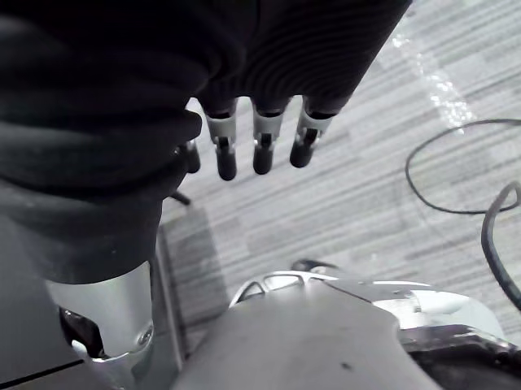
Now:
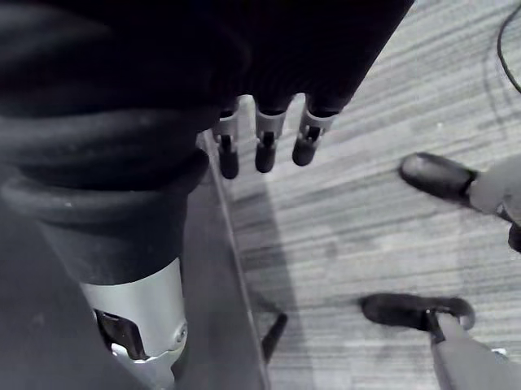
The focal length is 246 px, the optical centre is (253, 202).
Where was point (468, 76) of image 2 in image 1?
[388, 216]
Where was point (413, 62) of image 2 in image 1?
[343, 204]
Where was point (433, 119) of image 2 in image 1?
[367, 251]
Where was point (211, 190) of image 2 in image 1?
[162, 343]
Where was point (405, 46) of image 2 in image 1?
[335, 191]
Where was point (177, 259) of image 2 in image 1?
on the gripper
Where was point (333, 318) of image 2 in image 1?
out of view
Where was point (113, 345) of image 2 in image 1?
on the gripper
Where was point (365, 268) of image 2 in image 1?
out of view
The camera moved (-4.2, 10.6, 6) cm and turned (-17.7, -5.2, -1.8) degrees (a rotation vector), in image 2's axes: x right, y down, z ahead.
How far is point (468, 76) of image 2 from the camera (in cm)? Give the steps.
Same point in image 1: (388, 216)
Lens distortion: small
Without the rotation = (388, 216) rotated by (17.7, 5.2, 1.8) degrees = (424, 142)
Parallax in y = 142 − 76 = 66 px
Pixels from centre = 142 − 202 = -60 px
Depth = (focal length × move down − pixels from centre × move ahead) ÷ parallax = (246 × 10.6 − (-60) × 6) ÷ 66 = (2607.6 − (-360)) ÷ 66 = 2967.6 ÷ 66 = 45.0 cm
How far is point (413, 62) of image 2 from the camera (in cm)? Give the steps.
Same point in image 1: (343, 204)
Lens distortion: small
Without the rotation = (343, 204) rotated by (17.7, 5.2, 1.8) degrees = (375, 128)
Parallax in y = 128 − 62 = 66 px
Pixels from centre = 128 − 202 = -74 px
Depth = (focal length × move down − pixels from centre × move ahead) ÷ parallax = (246 × 10.6 − (-74) × 6) ÷ 66 = (2607.6 − (-444)) ÷ 66 = 3051.6 ÷ 66 = 46.2 cm
